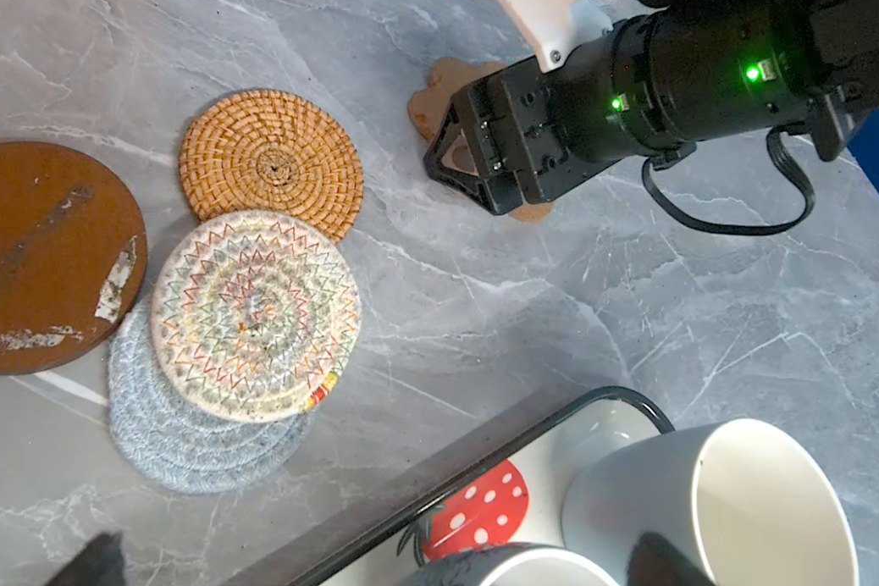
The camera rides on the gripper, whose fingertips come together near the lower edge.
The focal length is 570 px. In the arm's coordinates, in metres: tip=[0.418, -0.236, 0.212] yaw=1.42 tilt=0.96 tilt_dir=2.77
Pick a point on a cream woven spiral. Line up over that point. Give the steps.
Cream woven spiral: at (256, 315)
Where the gripper would land: (241, 559)
Error right in the picture ≈ -0.006 m (as if seen from straight overhead; perspective puts the point's pixel right of the landing spot)
Error up in the picture ≈ 0.104 m
Picture right, in the arm's axes = (cos(yaw), sin(yaw)) = (cos(1.42), sin(1.42)) = (0.150, 0.989)
Picture up, in the arm's axes = (-sin(yaw), cos(yaw)) = (-0.989, 0.150)
Move = error right × picture right + error up × picture up = -0.006 × (0.150, 0.989) + 0.104 × (-0.989, 0.150) = (-0.104, 0.010) m
New position = tip + move = (0.418, -0.236) + (-0.104, 0.010) = (0.314, -0.226) m
Length of the move = √((-0.104)² + 0.010²) = 0.104 m
Already lined up (within 0.02 m)? 0.104 ≥ 0.02, so no
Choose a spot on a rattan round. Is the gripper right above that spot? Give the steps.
Rattan round: at (272, 163)
Where the gripper would land: (241, 559)
Error right in the picture ≈ -0.004 m
Error up in the picture ≈ 0.195 m
Picture right, in the arm's axes = (cos(yaw), sin(yaw)) = (cos(1.42), sin(1.42)) = (0.150, 0.989)
Picture up, in the arm's axes = (-sin(yaw), cos(yaw)) = (-0.989, 0.150)
Move = error right × picture right + error up × picture up = -0.004 × (0.150, 0.989) + 0.195 × (-0.989, 0.150) = (-0.193, 0.025) m
New position = tip + move = (0.418, -0.236) + (-0.193, 0.025) = (0.225, -0.211) m
Length of the move = √((-0.193)² + 0.025²) = 0.195 m
Lined up (within 0.02 m)? 0.195 ≥ 0.02, so no
